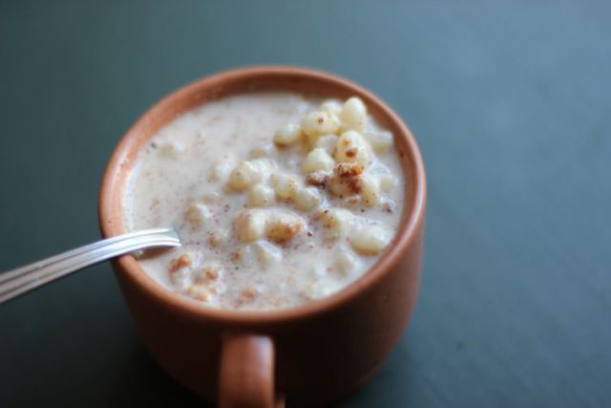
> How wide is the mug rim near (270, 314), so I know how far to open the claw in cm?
Approximately 8.6 cm.
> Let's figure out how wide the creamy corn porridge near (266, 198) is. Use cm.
Approximately 7.9 cm.
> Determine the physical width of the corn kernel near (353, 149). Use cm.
Approximately 0.8 cm.
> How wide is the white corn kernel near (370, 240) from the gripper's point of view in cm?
Approximately 0.8 cm.
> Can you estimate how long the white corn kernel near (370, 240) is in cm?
Approximately 1.1 cm.
